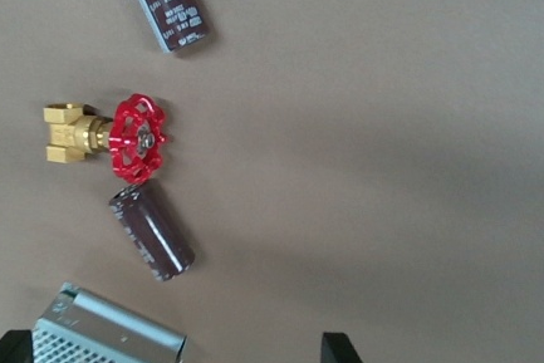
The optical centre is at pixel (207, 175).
Q: Work out the vector from the gripper's fingertips to the electrolytic capacitor, giving x, y, z in millimetres along the camera axes x right, y forward, z up.
A: [-24, 141, 26]
Q: Measured from the gripper fingertips, where does the red valve sit? Use millimetres and the camera axes x right, y forward, z up, and give x, y, z.
A: [-35, 106, 84]
